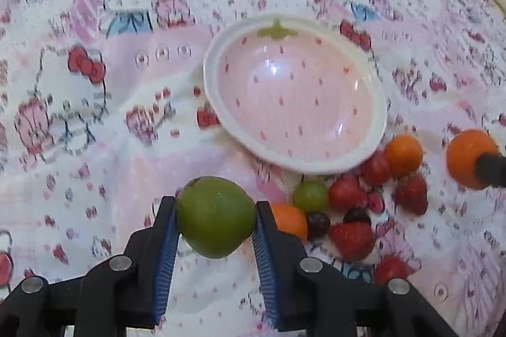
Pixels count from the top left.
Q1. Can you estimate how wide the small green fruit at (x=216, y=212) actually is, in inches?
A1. 1.2 in

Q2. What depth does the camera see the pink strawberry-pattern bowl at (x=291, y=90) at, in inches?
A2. 12.3 in

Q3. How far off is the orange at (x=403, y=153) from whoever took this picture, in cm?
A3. 24.7 cm

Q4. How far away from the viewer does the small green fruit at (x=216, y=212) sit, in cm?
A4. 10.2 cm

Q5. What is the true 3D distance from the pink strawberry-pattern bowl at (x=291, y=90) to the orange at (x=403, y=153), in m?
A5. 0.137 m

